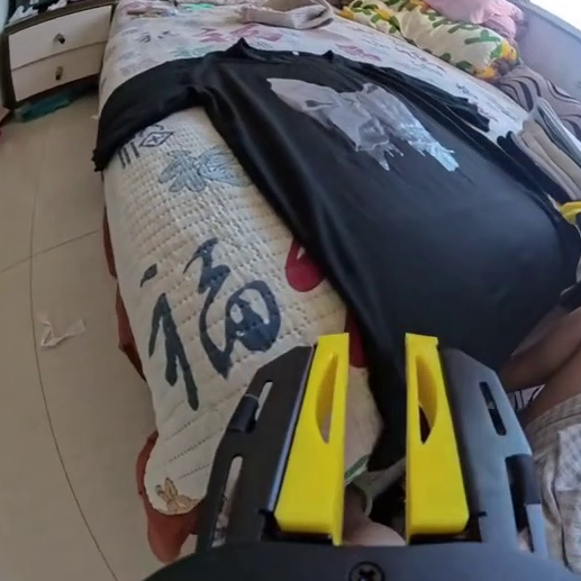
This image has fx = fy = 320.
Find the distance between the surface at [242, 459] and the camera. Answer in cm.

Approx. 7.4 cm.

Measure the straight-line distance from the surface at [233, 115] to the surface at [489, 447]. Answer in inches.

Approx. 14.2 in.

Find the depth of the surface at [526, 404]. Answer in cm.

Approx. 54.0 cm.

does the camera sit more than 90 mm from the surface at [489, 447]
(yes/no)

No.

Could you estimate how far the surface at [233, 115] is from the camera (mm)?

Approx. 317 mm.

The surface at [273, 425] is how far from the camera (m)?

Approx. 0.081 m.

